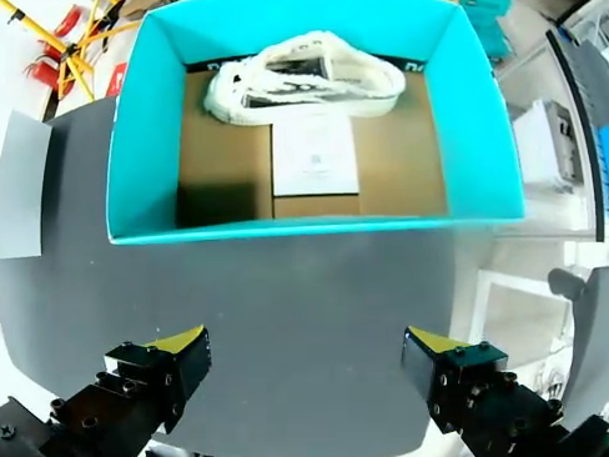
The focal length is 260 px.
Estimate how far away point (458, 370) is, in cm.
6.7
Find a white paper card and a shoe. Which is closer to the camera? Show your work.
White paper card: at (315, 156), depth ~ 34.5 cm
Shoe: at (303, 78), depth ~ 24.1 cm
Comparison: 24.1 < 34.5
Answer: shoe
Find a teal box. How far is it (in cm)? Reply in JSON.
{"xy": [145, 130], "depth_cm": 24.3}
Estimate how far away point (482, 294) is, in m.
0.376
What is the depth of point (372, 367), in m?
0.354
